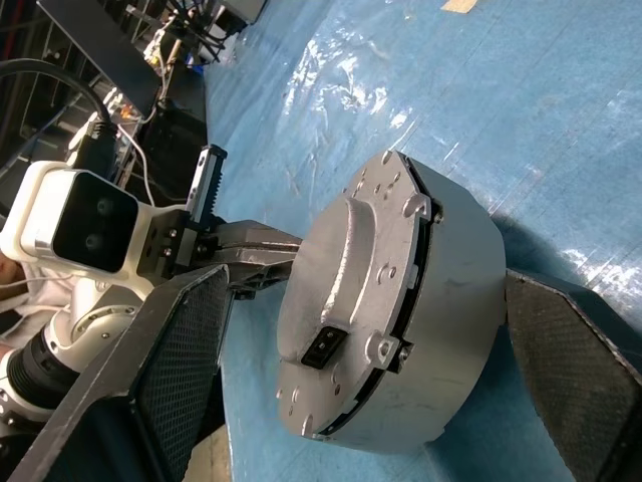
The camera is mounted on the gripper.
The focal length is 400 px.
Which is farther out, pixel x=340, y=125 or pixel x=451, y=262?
Pixel x=340, y=125
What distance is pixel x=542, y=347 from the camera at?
8.0 centimetres
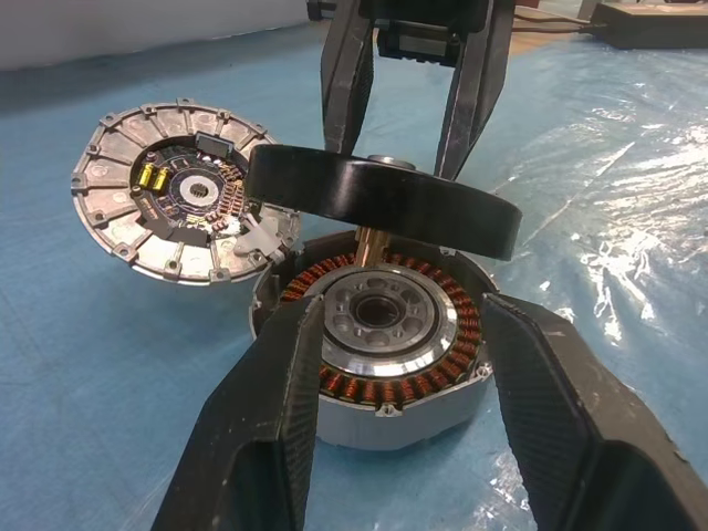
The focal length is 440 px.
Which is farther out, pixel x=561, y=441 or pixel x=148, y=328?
Pixel x=148, y=328
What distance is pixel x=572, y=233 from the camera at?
25.4 centimetres
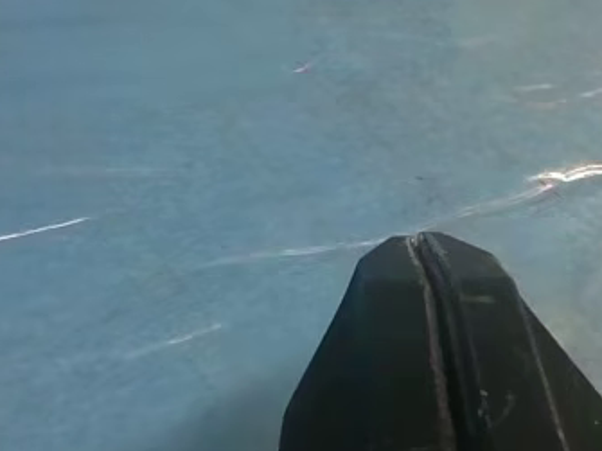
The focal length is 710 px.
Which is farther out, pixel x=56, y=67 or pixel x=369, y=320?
Pixel x=56, y=67
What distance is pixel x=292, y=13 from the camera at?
23.0 centimetres
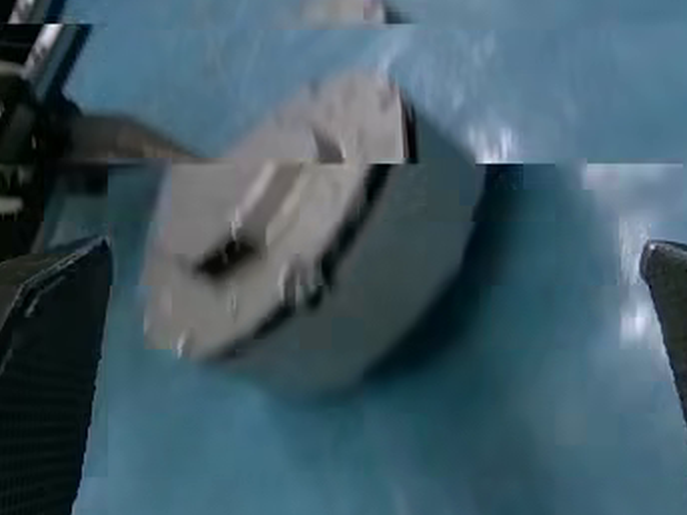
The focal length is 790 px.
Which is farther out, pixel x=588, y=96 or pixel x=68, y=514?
Pixel x=588, y=96
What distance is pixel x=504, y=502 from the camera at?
16.0 centimetres
